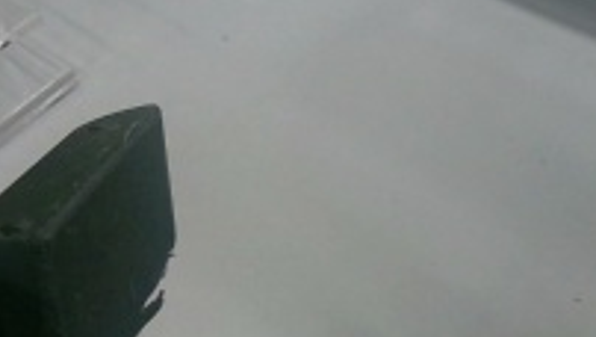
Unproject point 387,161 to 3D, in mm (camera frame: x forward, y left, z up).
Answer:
(207, -30, 3)

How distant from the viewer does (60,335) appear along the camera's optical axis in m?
0.071

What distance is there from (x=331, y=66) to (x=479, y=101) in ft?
0.180

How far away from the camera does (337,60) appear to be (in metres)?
0.235

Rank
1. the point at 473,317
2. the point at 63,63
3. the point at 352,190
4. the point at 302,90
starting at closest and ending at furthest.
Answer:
the point at 473,317 < the point at 352,190 < the point at 302,90 < the point at 63,63

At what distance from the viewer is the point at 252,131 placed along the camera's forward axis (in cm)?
22.2

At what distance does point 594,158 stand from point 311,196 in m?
0.091

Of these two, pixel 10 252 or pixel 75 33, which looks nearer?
pixel 10 252

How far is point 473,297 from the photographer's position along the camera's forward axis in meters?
0.177

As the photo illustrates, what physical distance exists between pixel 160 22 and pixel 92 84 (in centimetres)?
3.7

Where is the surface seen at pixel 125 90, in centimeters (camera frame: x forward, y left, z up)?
(24.1, 6.2, 2.9)

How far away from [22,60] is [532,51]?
0.193m

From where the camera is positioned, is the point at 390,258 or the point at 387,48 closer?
the point at 390,258

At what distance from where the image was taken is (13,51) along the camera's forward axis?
0.851 feet

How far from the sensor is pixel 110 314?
0.270ft

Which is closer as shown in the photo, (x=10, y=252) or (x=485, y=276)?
(x=10, y=252)

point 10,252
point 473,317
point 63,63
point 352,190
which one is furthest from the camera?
point 63,63

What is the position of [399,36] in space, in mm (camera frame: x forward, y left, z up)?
(238, -39, 50)

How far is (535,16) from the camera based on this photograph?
0.770ft

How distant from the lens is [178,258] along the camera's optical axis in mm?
198

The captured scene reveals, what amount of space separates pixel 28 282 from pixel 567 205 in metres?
0.162

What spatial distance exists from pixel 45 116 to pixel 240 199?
0.273 feet

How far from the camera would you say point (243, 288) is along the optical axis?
189 mm
